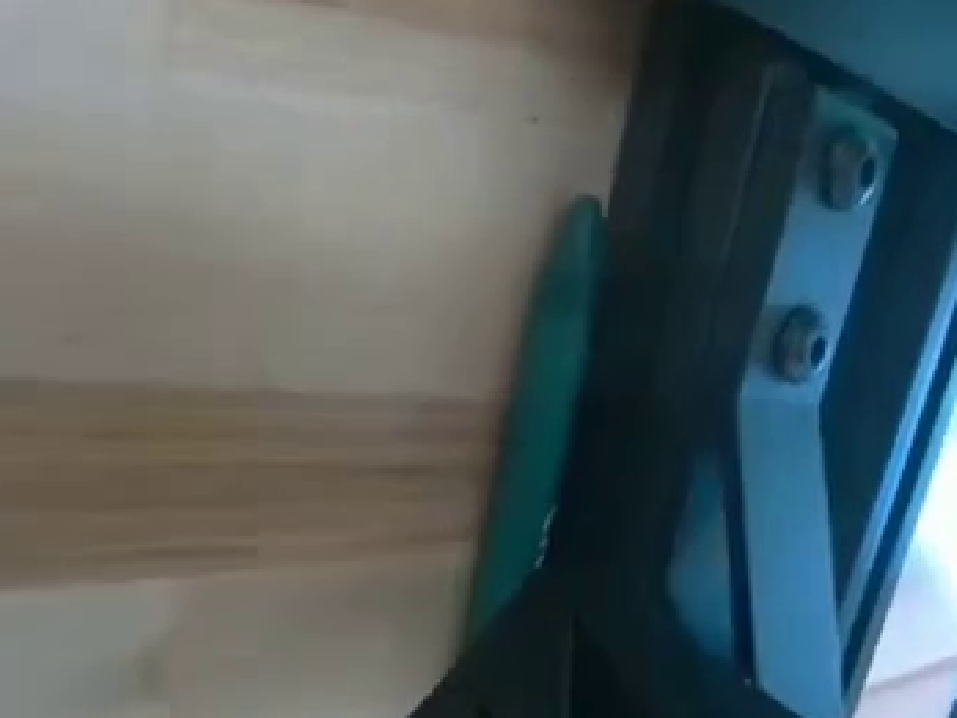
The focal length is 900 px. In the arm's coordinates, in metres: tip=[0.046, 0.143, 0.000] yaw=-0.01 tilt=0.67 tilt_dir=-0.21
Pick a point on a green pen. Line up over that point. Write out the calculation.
Green pen: pixel (529, 425)
Going straight down, the gripper lands at: (495, 554)
Gap right in the image ≈ 0.005 m
Gap up in the image ≈ 0.017 m
Image right, in the arm's axes = (cos(yaw), sin(yaw)) = (cos(-0.01), sin(-0.01)) = (1.000, -0.010)
Image up, in the arm's axes = (-sin(yaw), cos(yaw)) = (0.010, 1.000)
Move = gap right × image right + gap up × image up = 0.005 × (1.000, -0.010) + 0.017 × (0.010, 1.000) = (0.005, 0.017) m
Target = tip + move = (0.046, 0.143) + (0.005, 0.017) = (0.051, 0.160) m
Length of the move = √(0.005² + 0.017²) = 0.018 m
Lined up to begin with (within 0.02 m)? 0.018 < 0.02, so yes
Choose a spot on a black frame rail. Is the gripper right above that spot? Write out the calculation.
Black frame rail: pixel (768, 425)
Going straight down, the gripper lands at: (495, 554)
Gap right in the image ≈ 0.024 m
Gap up in the image ≈ 0.020 m
Image right, in the arm's axes = (cos(yaw), sin(yaw)) = (cos(-0.01), sin(-0.01)) = (1.000, -0.010)
Image up, in the arm's axes = (-sin(yaw), cos(yaw)) = (0.010, 1.000)
Move = gap right × image right + gap up × image up = 0.024 × (1.000, -0.010) + 0.020 × (0.010, 1.000) = (0.024, 0.020) m
Target = tip + move = (0.046, 0.143) + (0.024, 0.020) = (0.070, 0.163) m
Length of the move = √(0.024² + 0.020²) = 0.031 m
Lined up (within 0.02 m)? 0.031 ≥ 0.02, so no
